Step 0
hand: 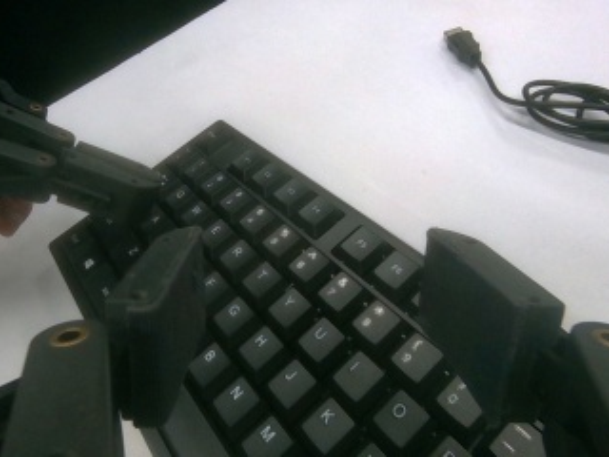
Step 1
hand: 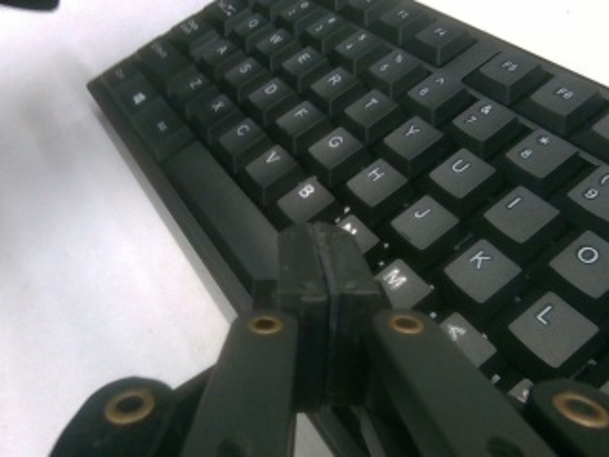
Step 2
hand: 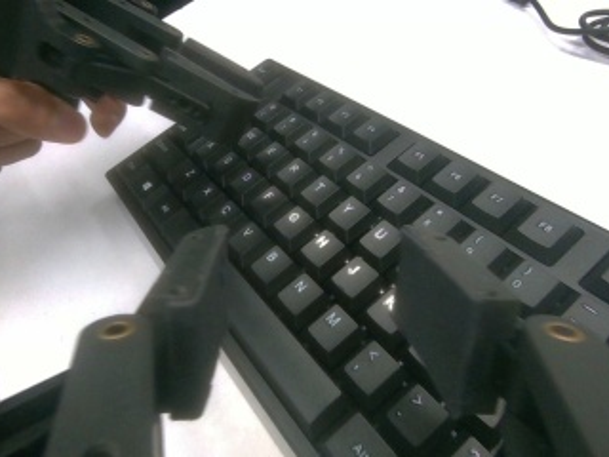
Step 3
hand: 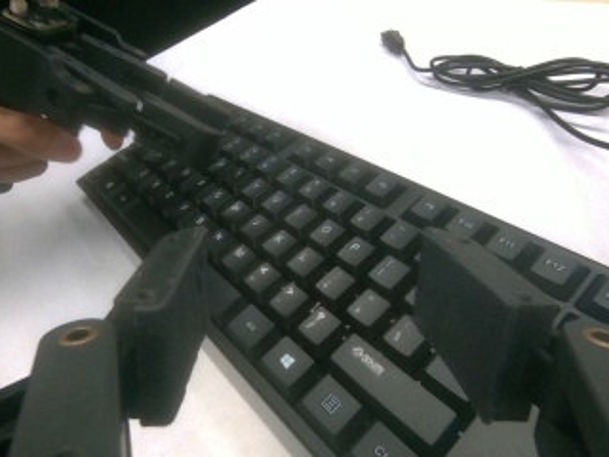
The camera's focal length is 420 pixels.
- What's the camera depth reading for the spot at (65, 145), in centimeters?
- 22.4 centimeters
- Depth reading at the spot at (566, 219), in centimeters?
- 21.0 centimeters
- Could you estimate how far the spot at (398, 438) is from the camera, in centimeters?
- 13.6 centimeters
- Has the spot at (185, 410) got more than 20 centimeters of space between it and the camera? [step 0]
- nope
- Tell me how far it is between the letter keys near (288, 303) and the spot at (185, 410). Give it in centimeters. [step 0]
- 5.6 centimeters
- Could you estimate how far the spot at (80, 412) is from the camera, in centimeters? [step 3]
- 4.9 centimeters
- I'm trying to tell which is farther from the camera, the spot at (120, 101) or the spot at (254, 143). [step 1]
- the spot at (120, 101)
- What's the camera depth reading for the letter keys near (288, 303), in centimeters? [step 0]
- 16.7 centimeters
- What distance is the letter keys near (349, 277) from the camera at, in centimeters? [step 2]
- 15.6 centimeters
